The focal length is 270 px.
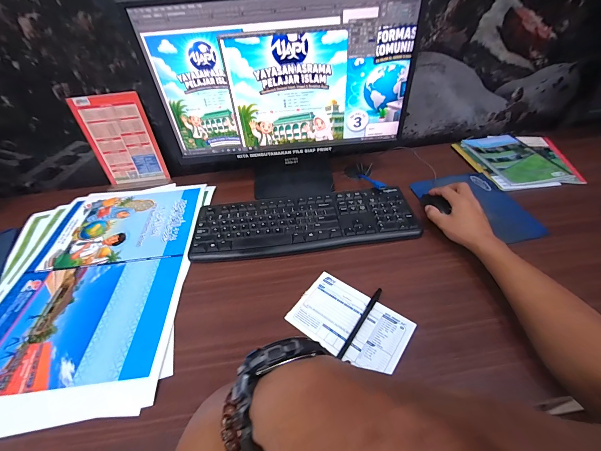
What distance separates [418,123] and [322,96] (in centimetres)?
34.7

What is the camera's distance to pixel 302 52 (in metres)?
0.496

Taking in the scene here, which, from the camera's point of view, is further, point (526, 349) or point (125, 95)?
point (125, 95)

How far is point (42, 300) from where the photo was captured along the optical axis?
18.64 inches

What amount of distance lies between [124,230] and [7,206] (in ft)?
1.231

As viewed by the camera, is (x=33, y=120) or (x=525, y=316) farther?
(x=33, y=120)

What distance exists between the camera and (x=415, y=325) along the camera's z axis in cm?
39.9

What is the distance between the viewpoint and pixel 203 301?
0.458m

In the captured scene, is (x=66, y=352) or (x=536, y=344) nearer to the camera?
(x=536, y=344)

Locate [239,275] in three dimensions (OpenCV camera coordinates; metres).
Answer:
(-0.109, 0.089, 0.489)

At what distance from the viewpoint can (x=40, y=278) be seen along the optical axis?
1.660 ft

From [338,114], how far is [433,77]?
29.5 centimetres

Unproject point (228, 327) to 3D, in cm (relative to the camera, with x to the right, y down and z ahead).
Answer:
(-11.3, 16.0, 42.9)

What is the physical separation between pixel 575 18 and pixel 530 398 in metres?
0.845

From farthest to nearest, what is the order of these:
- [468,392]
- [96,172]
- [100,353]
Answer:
[96,172] → [100,353] → [468,392]

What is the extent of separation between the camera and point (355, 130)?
60.3 centimetres

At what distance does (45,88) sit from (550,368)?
1.004m

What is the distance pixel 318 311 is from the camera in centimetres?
42.5

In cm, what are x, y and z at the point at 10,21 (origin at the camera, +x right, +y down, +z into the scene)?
(-53.4, -37.5, 50.6)

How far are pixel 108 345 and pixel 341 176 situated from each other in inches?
22.43

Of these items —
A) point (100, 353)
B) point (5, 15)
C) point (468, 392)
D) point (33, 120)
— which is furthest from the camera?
point (33, 120)

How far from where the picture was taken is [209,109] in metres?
0.552

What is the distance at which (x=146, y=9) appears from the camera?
0.440 m
